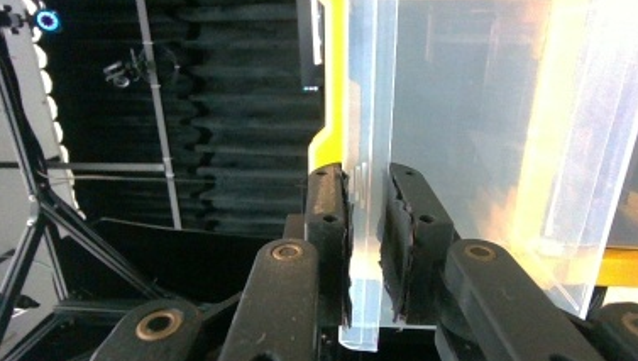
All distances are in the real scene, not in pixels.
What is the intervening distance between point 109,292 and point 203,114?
1117 mm

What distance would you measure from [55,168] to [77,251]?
4.143 feet

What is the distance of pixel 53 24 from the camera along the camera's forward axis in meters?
1.39

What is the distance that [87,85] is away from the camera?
2.20m

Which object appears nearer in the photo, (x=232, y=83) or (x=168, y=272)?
(x=168, y=272)

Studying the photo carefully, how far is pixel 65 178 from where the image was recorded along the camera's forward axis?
2.35 meters

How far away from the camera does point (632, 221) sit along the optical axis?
6.67 inches

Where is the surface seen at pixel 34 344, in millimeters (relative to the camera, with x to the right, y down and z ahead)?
(-992, 574, 1297)

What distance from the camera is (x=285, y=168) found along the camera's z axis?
219.2cm

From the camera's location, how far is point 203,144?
2.21 metres

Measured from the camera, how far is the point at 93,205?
7.936ft

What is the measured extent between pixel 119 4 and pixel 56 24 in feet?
2.60

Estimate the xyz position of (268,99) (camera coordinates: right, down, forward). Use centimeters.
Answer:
(-28.6, -46.1, 210.1)

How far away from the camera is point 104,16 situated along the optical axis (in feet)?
6.87

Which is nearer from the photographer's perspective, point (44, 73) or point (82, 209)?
point (44, 73)

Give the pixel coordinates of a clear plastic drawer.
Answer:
(478, 133)

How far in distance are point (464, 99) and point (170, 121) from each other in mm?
2252

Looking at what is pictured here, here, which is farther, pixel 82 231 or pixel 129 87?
pixel 129 87
